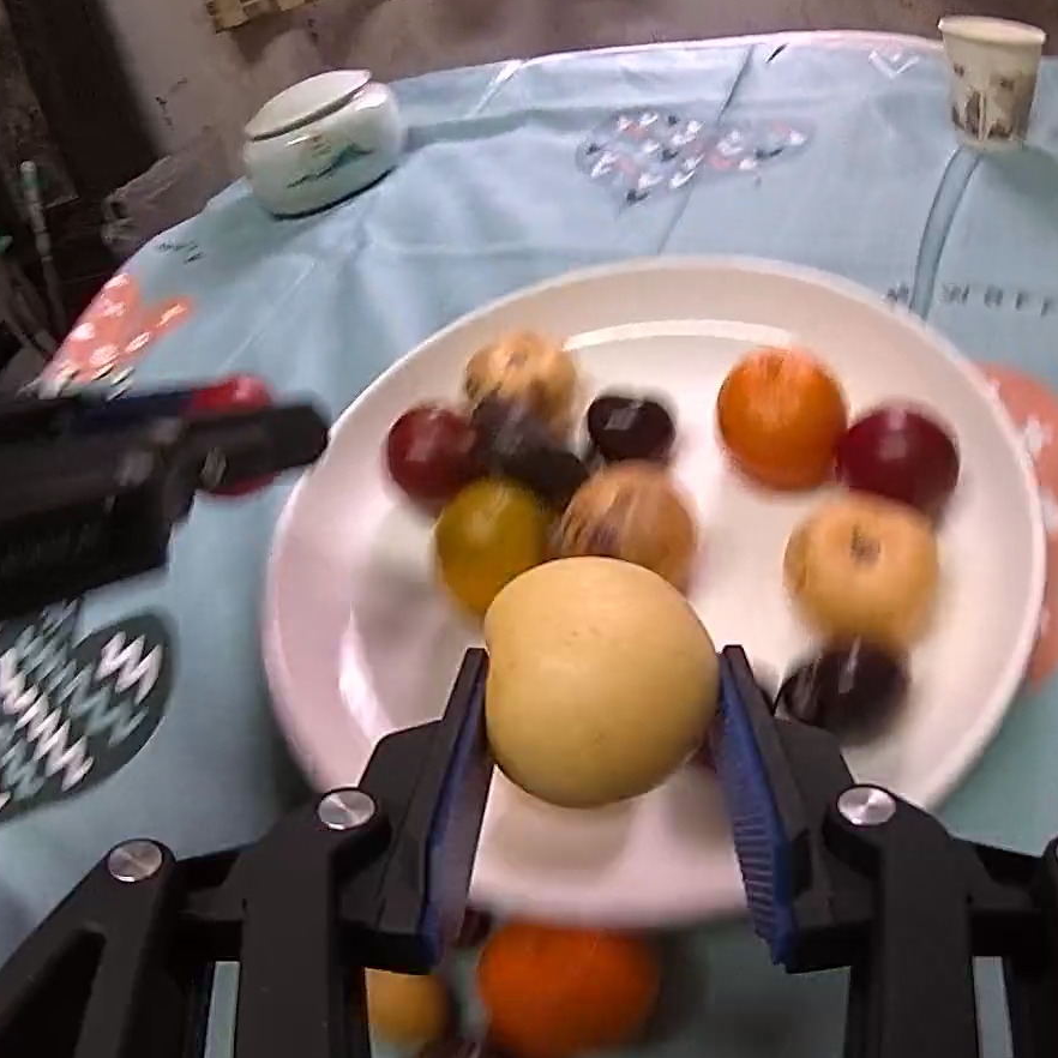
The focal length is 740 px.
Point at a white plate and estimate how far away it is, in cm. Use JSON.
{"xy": [368, 643], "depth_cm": 24.1}
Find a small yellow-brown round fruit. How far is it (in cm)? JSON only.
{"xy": [409, 1011], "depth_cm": 14.8}
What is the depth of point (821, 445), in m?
0.233
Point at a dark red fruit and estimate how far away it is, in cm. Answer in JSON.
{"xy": [895, 454], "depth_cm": 21.2}
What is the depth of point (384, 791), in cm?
8.0
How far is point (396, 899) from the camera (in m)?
0.064
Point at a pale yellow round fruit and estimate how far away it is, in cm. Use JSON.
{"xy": [602, 681], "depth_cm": 10.1}
